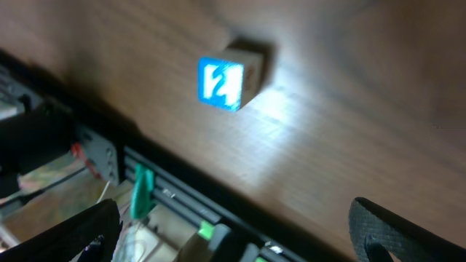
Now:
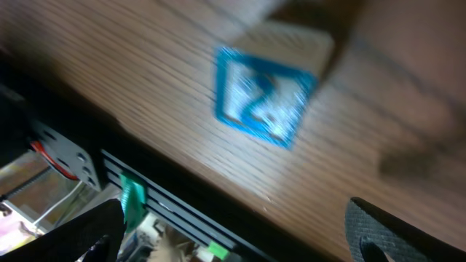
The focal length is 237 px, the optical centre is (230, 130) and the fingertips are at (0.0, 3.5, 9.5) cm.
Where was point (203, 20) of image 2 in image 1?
[195, 51]
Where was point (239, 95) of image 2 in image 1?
[209, 84]
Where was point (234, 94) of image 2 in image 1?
[206, 84]
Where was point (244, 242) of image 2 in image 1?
[228, 214]
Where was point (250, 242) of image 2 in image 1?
[233, 213]
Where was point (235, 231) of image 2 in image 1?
[221, 205]
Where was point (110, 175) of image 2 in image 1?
[127, 172]
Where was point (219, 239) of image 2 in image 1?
[208, 215]
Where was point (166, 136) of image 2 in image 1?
[171, 134]
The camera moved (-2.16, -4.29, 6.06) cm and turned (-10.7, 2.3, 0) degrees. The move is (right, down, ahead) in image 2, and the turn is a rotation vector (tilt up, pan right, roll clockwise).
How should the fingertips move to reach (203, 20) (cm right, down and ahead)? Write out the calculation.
Match in image 1: (195, 51)
Lens distortion: small
Corrected for the turn = (195, 51) rotated by (10.7, -2.3, 0) degrees = (182, -3)
Disparity in y = -3 − 20 = -23 px
Pixels from centre = -3 − 130 = -133 px
Depth = (focal length × move down − pixels from centre × move ahead) / disparity = (237 × (-4.29) − (-133) × 6.06) / (-23) = (-1016.73 − (-805.98)) / (-23) = -210.75 / (-23) = 9.2 cm
Right of the camera = (x − centre x) × depth / focal length = (203 − 230) × 9.2 / 237 = -1.0 cm
Down from the camera = (y − centre y) × depth / focal length = (20 − 130) × 9.2 / 237 = -4.3 cm
From the fingertips = (right, down, depth) − fingertips = (-1.0, -4.3, 9.2) − (0.0, 3.5, 9.5) = (-1.0, -7.8, -0.3) cm
Between the fingers? no
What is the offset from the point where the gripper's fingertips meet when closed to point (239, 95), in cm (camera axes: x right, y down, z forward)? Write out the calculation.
Match in image 1: (209, 84)
Lens distortion: small
Corrected for the turn = (209, 84) rotated by (10.7, -2.3, 0) degrees = (198, 35)
Disparity in y = 35 − 95 = -60 px
Pixels from centre = 35 − 130 = -95 px
Depth = (focal length × move down − pixels from centre × move ahead) / disparity = (237 × (-4.29) − (-95) × 6.06) / (-60) = (-1016.73 − (-575.7)) / (-60) = -441.03 / (-60) = 7.4 cm
Right of the camera = (x − centre x) × depth / focal length = (239 − 230) × 7.4 / 237 = 0.3 cm
Down from the camera = (y − centre y) × depth / focal length = (95 − 130) × 7.4 / 237 = -1.1 cm
From the fingertips = (right, down, depth) − fingertips = (0.3, -1.1, 7.4) − (0.0, 3.5, 9.5) = (0.3, -4.6, -2.1) cm
Between the fingers? no
